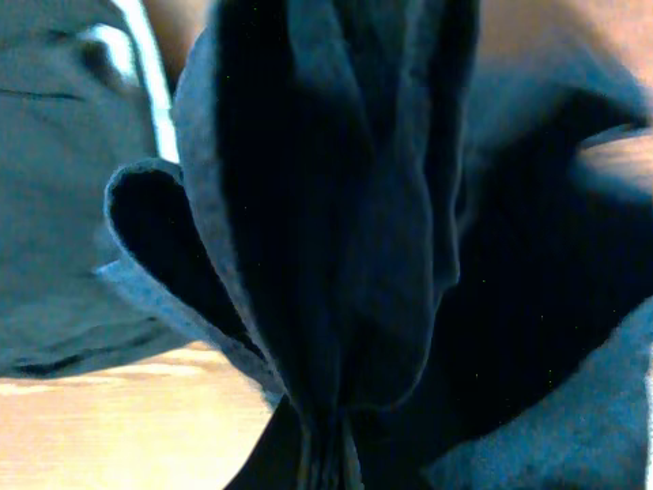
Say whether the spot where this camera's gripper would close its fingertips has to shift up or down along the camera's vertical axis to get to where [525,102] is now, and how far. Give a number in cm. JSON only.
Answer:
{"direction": "up", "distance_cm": 11.2}

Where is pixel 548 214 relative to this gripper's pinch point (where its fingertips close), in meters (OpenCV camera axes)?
(0.125, -0.051, 0.150)

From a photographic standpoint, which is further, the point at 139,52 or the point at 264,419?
the point at 264,419

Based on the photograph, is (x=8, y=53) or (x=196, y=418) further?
(x=196, y=418)

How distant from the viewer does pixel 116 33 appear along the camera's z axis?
0.266 m

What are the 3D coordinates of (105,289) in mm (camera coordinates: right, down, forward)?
(-148, 30, 295)

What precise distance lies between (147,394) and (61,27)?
10.47 inches

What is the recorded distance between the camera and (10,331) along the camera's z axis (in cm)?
32.2

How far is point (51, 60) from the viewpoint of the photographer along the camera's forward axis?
0.916 feet

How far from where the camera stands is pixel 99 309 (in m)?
0.300

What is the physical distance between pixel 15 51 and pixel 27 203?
0.103m

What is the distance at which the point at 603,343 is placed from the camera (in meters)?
0.246

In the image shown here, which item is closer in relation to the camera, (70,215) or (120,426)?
(70,215)

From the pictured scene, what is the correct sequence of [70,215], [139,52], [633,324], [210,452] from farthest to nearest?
[210,452] > [70,215] > [139,52] > [633,324]

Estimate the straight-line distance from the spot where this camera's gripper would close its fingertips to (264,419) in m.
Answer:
0.248

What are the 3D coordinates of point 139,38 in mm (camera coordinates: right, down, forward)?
(-112, -123, 262)

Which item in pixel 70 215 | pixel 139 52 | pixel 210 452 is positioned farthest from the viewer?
pixel 210 452

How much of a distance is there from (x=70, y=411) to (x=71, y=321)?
0.124 metres

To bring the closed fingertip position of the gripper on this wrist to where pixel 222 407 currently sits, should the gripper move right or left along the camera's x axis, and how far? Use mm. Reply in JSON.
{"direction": "left", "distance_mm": 78}

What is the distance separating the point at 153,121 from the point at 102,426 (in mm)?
262

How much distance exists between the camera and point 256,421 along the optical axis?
323 mm

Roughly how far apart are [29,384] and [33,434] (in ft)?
0.156

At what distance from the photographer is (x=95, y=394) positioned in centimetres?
37.0

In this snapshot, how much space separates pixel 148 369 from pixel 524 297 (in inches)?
11.04

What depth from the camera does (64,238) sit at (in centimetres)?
30.8

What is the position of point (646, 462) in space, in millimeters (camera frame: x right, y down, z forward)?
(178, 121, 242)

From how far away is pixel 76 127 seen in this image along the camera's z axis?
295mm
